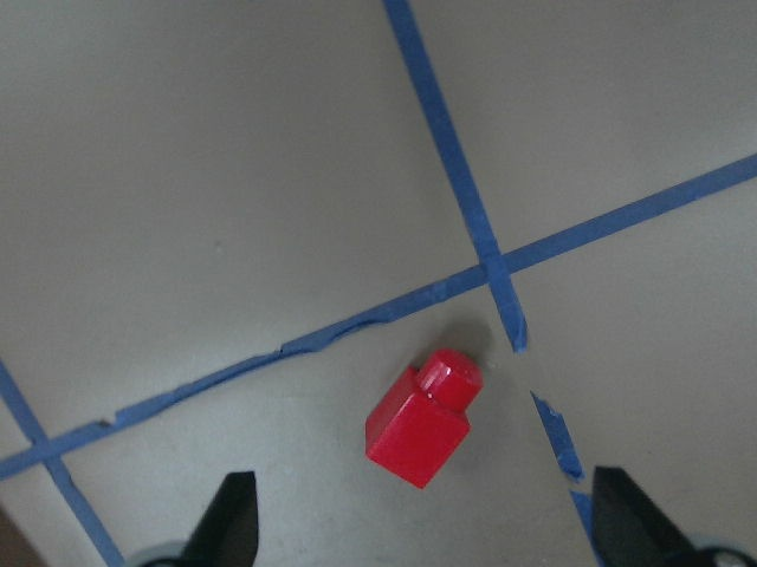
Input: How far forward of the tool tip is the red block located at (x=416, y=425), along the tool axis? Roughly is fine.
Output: 7 cm
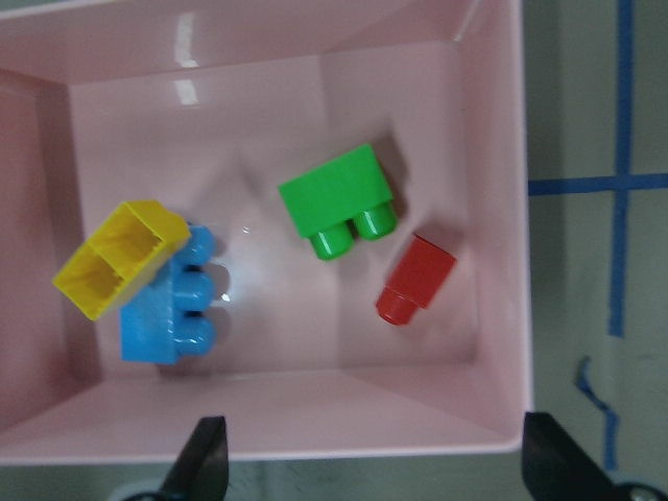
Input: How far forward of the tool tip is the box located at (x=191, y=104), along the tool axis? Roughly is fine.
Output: 19 cm
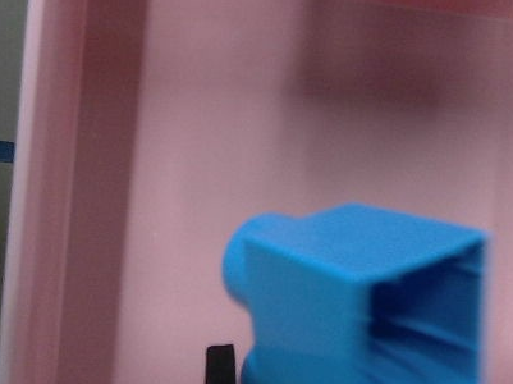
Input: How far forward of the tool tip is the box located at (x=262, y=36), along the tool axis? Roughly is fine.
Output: 13 cm
